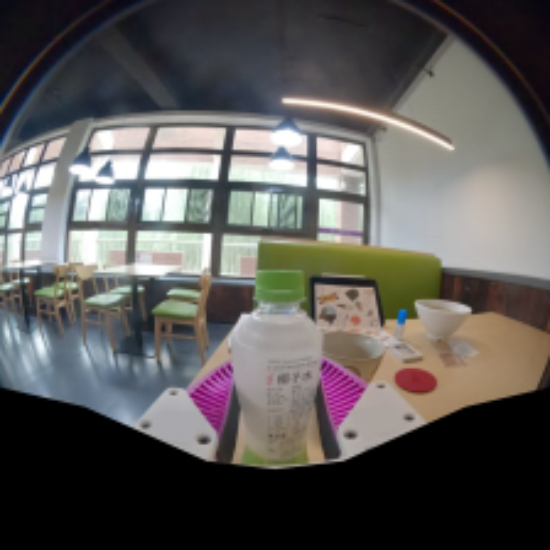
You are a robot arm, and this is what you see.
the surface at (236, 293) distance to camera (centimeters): 295
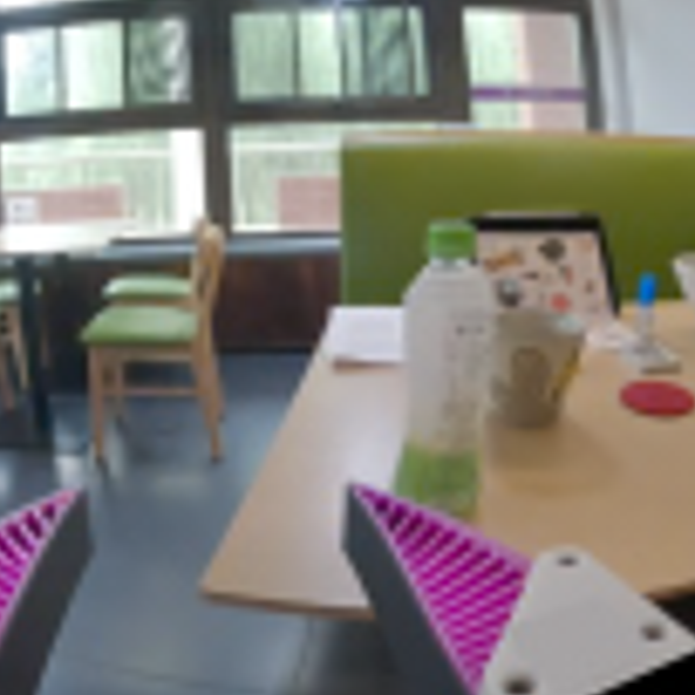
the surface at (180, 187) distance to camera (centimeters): 321
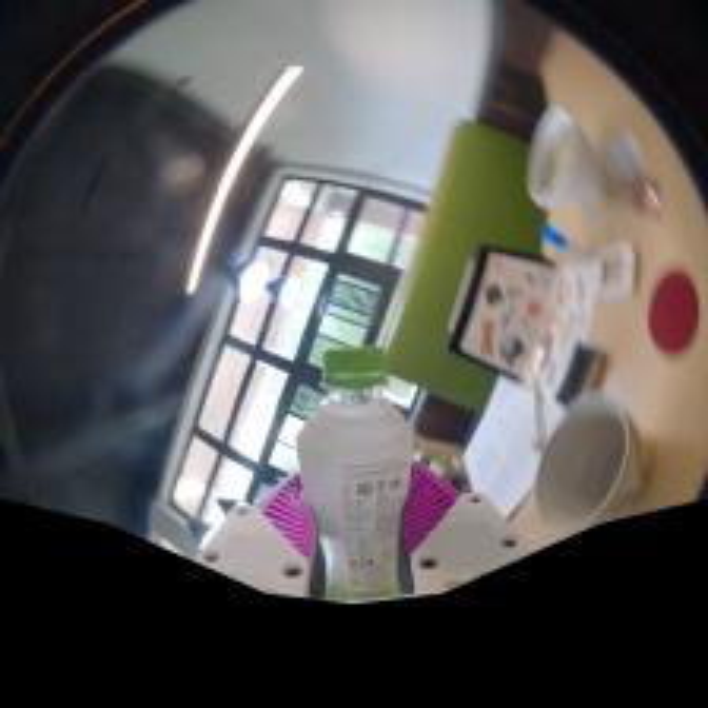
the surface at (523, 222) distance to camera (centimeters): 89
